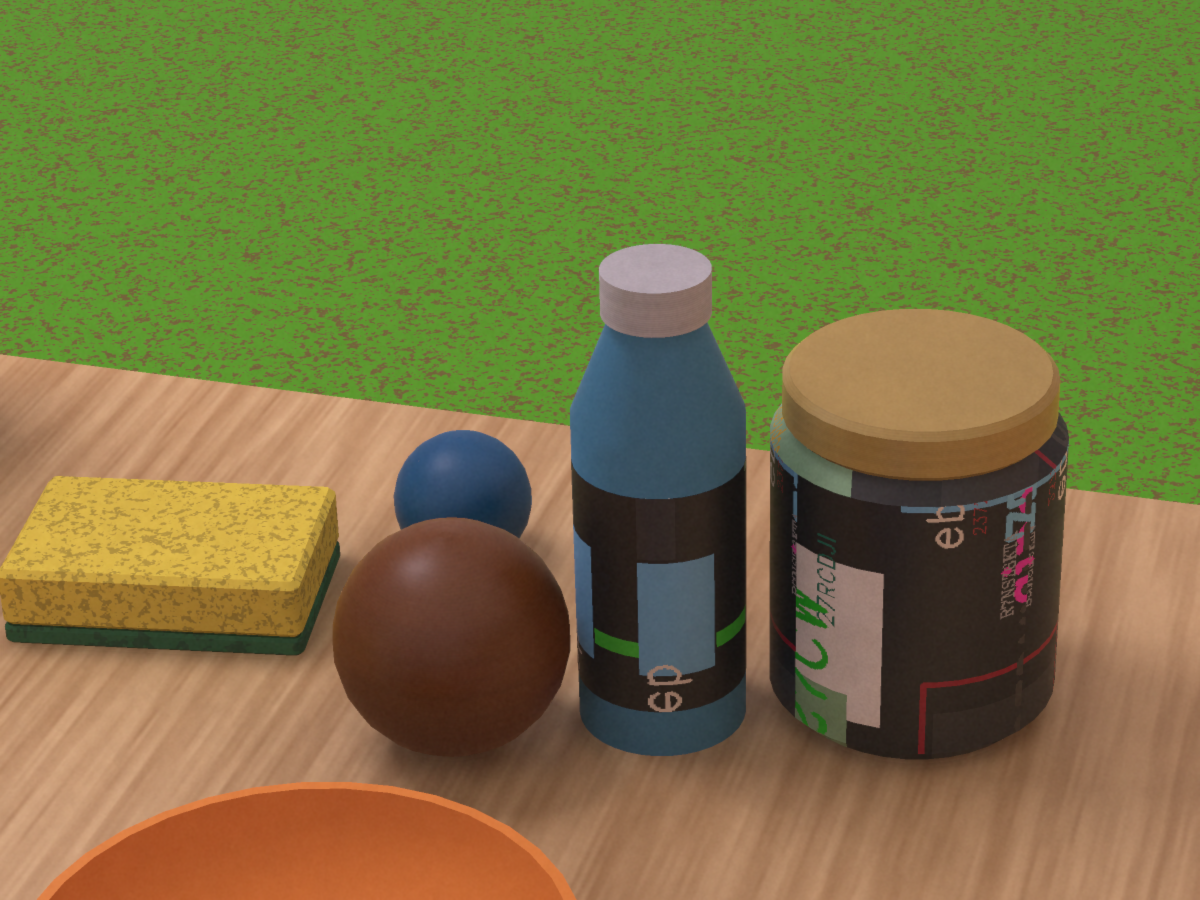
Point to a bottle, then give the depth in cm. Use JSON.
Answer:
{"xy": [659, 513], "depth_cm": 80.6}

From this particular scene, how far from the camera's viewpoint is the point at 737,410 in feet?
2.66

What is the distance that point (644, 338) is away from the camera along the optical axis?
0.79 metres

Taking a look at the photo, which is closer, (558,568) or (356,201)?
(558,568)

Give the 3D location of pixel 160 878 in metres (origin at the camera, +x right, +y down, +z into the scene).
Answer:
(-0.112, 0.109, 0.766)

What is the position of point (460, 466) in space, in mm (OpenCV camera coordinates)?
(-42, 5, 912)

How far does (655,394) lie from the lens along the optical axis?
795mm

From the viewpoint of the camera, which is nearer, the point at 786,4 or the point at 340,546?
the point at 340,546

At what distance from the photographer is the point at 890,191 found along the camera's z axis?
284.6 cm

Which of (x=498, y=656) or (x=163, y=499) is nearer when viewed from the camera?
(x=498, y=656)

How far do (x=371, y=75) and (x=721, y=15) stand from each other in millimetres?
398

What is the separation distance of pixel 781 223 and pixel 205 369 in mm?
572

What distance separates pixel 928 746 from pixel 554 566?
0.15 meters

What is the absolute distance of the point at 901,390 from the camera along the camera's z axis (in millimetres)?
808

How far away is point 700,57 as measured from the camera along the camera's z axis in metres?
3.15

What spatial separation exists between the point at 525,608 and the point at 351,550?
0.14 metres

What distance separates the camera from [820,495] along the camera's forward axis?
80.6 cm

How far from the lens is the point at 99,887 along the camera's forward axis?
2.477ft

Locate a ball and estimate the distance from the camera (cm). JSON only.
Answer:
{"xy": [464, 482], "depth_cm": 91.0}
